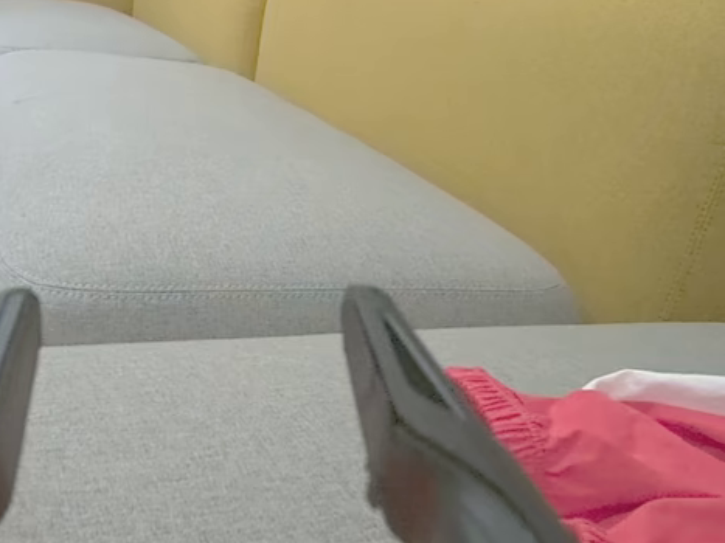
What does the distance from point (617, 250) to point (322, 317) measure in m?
0.35

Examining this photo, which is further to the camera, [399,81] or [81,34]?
[81,34]

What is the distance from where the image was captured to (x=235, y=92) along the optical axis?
48.81 inches

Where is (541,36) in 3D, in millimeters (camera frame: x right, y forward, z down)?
(196, 916, -267)

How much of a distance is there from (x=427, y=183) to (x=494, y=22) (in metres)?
0.21

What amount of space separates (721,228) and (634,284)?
9.0cm

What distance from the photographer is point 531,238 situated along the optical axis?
0.91 metres

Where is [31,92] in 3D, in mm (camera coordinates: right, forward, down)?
(-460, 997, -254)

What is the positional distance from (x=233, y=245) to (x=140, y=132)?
0.974ft

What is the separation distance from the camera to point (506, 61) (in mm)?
961

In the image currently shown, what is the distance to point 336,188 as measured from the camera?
30.68 inches

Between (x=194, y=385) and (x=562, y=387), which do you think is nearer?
(x=194, y=385)

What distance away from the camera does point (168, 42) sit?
182.5cm

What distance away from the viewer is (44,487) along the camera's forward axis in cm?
26.5

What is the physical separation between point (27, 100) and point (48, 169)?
1.091 ft

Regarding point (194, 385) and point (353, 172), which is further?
point (353, 172)

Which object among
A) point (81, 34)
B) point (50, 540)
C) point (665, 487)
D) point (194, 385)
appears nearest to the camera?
point (50, 540)

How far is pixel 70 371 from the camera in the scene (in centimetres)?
36.1

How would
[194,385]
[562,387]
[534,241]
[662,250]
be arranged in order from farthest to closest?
[534,241]
[662,250]
[562,387]
[194,385]

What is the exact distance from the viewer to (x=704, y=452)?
14.65 inches

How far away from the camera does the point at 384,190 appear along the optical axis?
83.2 cm

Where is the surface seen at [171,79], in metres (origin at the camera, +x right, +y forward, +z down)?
(-0.311, 1.215, -0.317)

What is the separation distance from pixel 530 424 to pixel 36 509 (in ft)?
0.61
